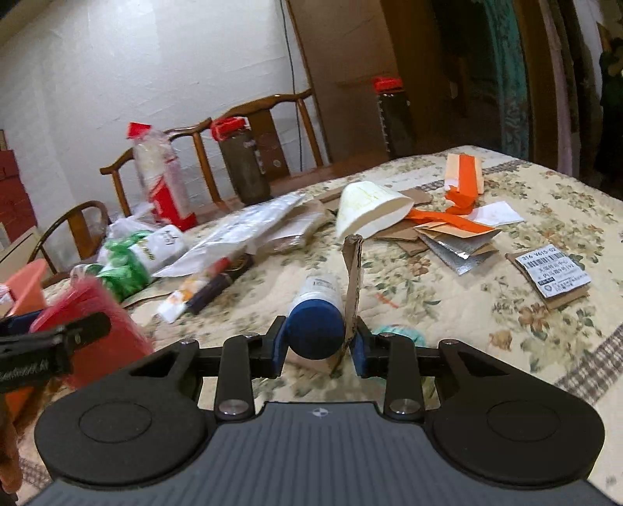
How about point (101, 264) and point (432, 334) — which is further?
point (101, 264)

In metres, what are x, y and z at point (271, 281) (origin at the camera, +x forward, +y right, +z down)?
(0.302, -0.051, 0.031)

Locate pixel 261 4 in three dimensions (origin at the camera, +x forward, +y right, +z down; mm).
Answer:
(1085, -308, -1282)

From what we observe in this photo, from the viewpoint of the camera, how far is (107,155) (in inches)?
44.90

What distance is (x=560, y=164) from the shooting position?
991 millimetres

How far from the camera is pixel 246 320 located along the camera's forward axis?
0.257 metres

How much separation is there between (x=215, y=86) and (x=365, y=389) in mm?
1465

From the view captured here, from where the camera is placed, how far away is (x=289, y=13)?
112.8 centimetres

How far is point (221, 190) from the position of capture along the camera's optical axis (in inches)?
53.66

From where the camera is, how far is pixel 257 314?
0.859ft

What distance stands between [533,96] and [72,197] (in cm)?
231.3

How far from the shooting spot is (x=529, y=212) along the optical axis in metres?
0.279

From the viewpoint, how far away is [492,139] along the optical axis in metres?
0.877

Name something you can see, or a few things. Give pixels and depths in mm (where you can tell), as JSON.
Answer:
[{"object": "tipped paper cup", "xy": [370, 212], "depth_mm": 305}, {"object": "labelled card", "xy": [557, 273], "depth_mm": 184}, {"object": "bent cardboard strip", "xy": [354, 280]}]

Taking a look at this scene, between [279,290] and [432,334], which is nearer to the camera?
[432,334]

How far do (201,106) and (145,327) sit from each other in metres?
1.278

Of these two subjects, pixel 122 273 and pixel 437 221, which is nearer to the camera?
pixel 437 221

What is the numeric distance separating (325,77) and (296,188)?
2.952ft
